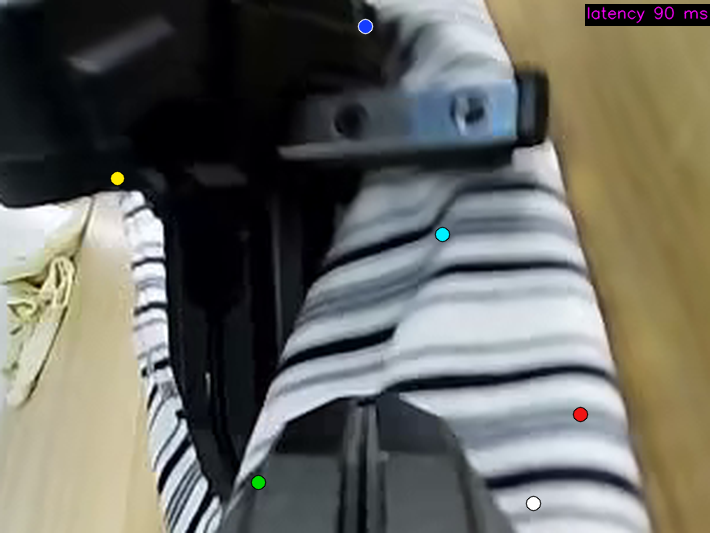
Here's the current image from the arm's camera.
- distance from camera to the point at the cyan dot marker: 126 millimeters
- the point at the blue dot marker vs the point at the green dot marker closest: the point at the green dot marker
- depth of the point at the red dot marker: 96 millimeters
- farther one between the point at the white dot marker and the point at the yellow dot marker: the point at the yellow dot marker
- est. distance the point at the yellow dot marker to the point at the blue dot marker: 59 millimeters
